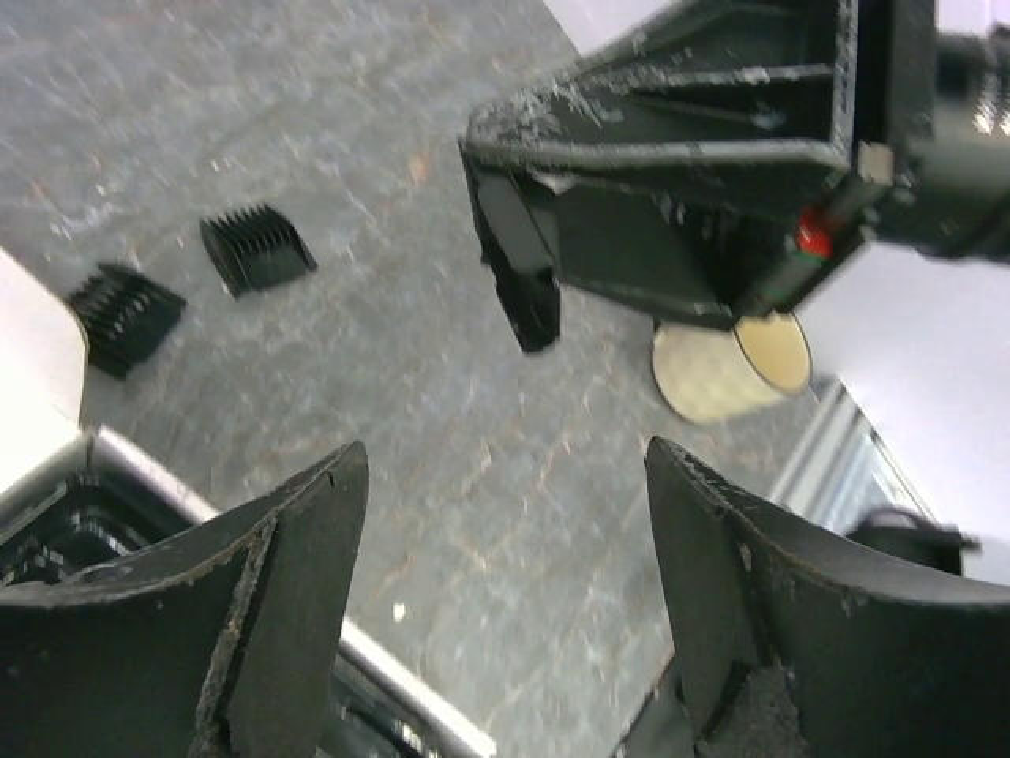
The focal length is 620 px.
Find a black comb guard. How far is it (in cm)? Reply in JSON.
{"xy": [258, 251], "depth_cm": 33.2}
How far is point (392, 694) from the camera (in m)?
0.252
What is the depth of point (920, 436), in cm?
63.3
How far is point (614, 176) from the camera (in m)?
0.141
